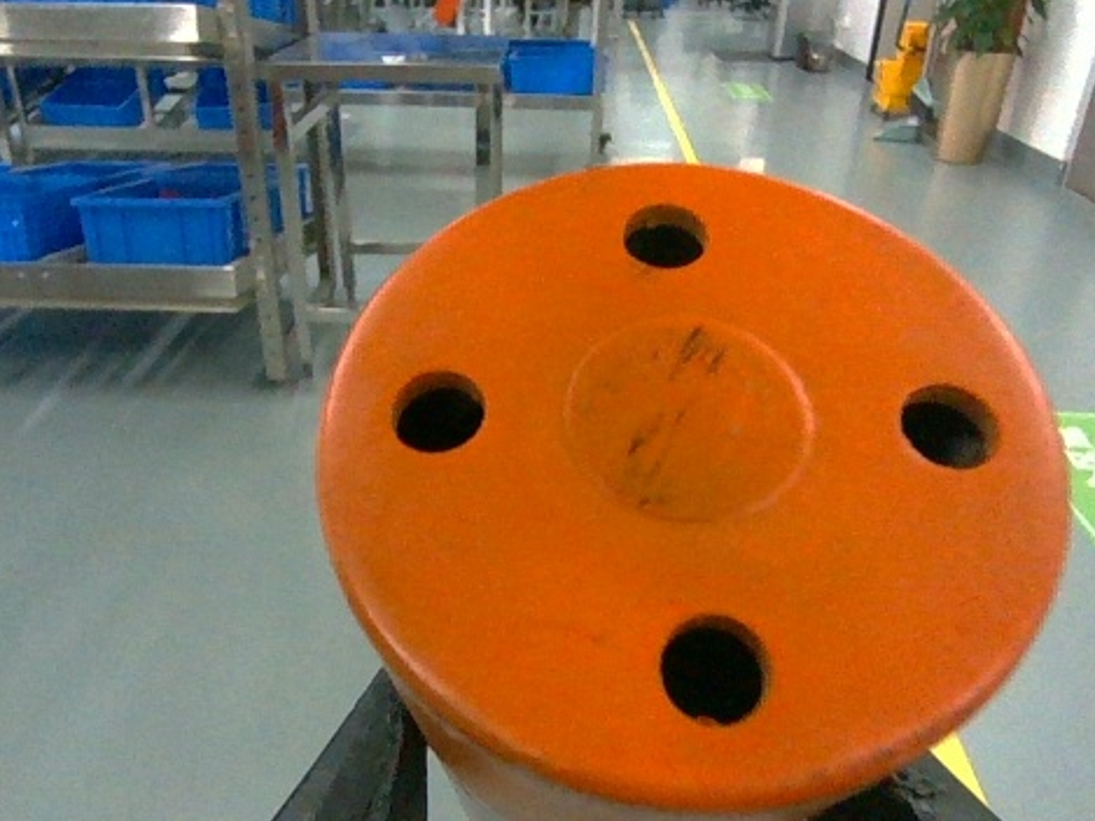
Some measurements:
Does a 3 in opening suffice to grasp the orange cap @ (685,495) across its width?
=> yep
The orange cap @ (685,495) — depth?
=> approx. 6.5 cm
